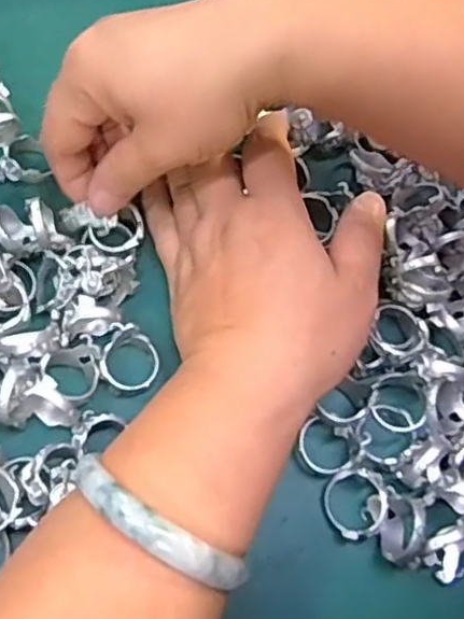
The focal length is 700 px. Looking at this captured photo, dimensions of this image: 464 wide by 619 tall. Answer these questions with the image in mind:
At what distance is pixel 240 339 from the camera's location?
0.872 feet

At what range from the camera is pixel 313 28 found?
227 millimetres

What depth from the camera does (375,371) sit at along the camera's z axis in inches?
12.45

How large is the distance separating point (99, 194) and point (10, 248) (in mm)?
46

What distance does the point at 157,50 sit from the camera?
0.783 feet

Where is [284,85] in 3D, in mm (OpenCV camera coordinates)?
(18, -79, 242)

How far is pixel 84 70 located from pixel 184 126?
0.141 ft

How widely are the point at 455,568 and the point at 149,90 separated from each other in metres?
0.220

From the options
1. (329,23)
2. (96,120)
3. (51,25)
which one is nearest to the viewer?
(329,23)

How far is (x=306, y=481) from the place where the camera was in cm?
30.2

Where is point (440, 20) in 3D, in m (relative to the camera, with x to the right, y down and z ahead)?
(0.068, -0.095, 0.225)

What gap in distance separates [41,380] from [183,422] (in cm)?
6.5

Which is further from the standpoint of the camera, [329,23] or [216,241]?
[216,241]

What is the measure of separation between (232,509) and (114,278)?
0.118 m

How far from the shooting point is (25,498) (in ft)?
0.882

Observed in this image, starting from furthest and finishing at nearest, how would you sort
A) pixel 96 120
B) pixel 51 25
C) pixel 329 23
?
pixel 51 25 > pixel 96 120 > pixel 329 23

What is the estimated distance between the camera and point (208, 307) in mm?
280

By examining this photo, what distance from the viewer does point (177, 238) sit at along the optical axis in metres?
0.311

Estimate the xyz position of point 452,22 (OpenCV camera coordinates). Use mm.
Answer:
(72, -94, 224)

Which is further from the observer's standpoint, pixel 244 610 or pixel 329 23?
pixel 244 610

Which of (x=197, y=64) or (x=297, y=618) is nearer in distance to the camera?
(x=197, y=64)

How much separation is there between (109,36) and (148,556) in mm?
177

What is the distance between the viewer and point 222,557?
231 mm
